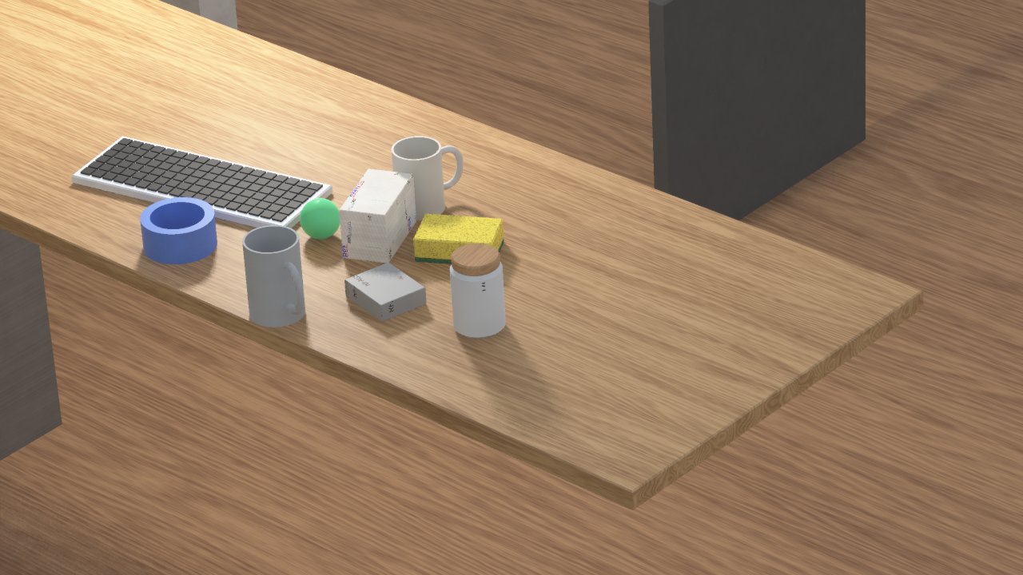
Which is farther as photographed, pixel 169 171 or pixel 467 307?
pixel 169 171

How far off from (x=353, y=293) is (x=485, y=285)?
0.223 m

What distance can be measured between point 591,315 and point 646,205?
30.0 cm

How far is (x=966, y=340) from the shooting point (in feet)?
22.169

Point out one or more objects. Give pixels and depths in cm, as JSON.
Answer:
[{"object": "box", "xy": [385, 291], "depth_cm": 509.5}, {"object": "jar", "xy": [477, 291], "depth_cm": 498.7}]

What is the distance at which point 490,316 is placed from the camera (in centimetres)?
501.2

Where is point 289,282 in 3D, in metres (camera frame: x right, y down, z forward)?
(-0.294, -0.007, 5.055)

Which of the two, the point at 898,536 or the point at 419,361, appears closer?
the point at 419,361

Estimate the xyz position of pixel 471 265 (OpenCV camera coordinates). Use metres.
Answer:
(-0.052, -0.029, 4.976)

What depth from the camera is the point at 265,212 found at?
5.315 m

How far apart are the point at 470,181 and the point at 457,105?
7.296ft

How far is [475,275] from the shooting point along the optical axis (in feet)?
16.331

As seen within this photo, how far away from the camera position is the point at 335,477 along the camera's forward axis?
647.6cm

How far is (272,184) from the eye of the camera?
5.385 m

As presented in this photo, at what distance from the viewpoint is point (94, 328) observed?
693.4cm

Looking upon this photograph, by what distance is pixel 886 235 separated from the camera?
7.089 metres

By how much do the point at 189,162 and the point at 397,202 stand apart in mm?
390

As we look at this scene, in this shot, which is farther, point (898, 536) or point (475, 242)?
point (898, 536)
